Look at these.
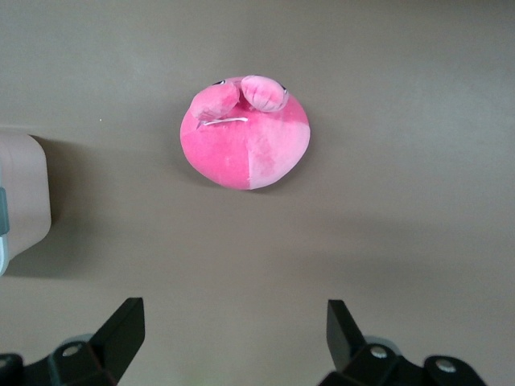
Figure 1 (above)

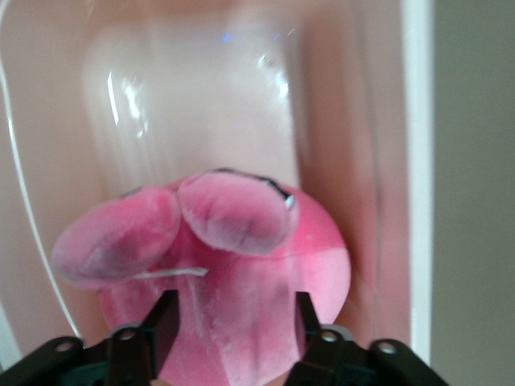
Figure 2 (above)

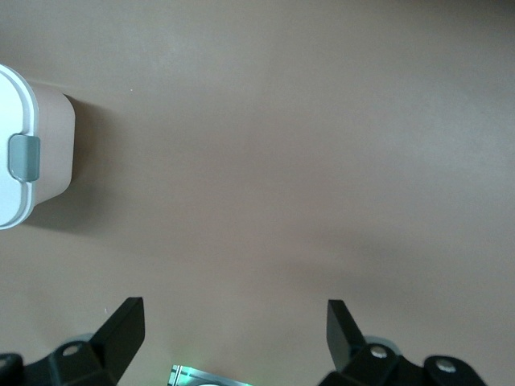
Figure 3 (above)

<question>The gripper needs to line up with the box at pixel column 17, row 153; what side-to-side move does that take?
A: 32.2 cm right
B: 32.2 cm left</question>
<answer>B</answer>
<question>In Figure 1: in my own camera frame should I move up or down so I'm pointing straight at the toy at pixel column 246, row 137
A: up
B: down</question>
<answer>A</answer>
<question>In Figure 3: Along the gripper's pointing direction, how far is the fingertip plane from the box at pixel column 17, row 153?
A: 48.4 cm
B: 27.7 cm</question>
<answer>B</answer>
